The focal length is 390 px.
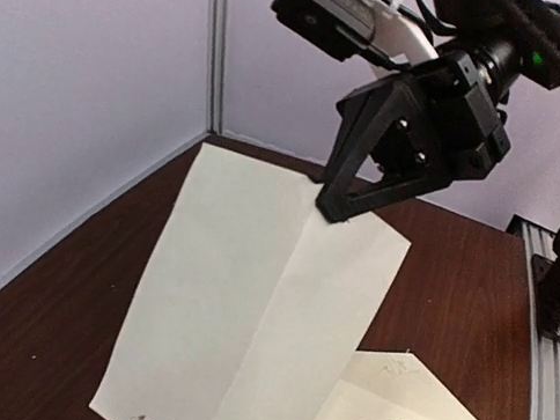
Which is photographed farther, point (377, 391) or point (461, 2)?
point (377, 391)

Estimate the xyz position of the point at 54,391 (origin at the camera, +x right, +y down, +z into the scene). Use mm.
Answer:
(-244, 192, 340)

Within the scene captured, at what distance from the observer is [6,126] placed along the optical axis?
1.395 ft

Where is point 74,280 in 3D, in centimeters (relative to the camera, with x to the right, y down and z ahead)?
(-28.0, 9.2, 47.4)

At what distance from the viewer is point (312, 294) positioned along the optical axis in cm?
20.8

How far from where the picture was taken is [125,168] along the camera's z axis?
68.3cm

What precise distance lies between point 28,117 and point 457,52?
523mm

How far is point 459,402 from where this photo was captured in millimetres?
383

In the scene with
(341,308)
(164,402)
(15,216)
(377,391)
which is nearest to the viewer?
(164,402)

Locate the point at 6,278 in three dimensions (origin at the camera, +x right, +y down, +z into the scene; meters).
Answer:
(-0.393, 0.090, 0.458)

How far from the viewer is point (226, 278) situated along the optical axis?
20.5 cm

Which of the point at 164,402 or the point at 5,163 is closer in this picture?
the point at 164,402

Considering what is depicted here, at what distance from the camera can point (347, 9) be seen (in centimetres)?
18.4

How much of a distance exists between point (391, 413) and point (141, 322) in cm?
29.5

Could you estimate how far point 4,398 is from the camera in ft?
1.042

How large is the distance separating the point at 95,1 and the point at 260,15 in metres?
0.361

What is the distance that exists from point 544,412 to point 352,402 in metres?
0.261

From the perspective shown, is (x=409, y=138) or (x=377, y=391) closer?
(x=409, y=138)

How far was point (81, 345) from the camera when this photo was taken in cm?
39.4

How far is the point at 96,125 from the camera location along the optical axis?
585 mm

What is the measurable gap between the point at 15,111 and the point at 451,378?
65.8 centimetres

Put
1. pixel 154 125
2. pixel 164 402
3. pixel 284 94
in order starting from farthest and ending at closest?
pixel 284 94 → pixel 154 125 → pixel 164 402

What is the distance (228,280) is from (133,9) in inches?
22.45
